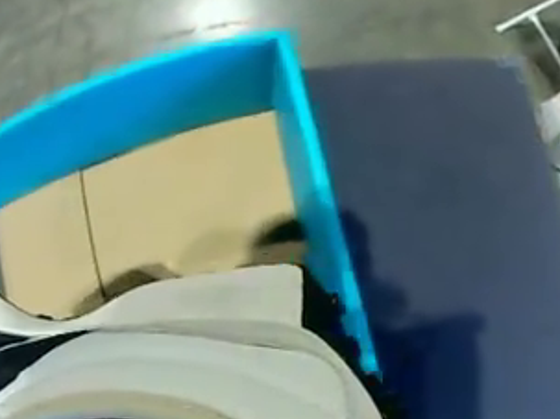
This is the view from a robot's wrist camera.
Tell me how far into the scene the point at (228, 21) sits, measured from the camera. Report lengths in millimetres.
Approx. 1293 mm
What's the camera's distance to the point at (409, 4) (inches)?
Approx. 52.6 in
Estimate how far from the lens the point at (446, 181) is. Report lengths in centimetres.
Approx. 39.0 cm
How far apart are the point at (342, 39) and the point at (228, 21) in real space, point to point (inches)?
Approx. 16.3 in
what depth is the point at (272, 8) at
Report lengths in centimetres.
Approx. 130.8 cm
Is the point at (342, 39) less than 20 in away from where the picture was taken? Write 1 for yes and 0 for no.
0
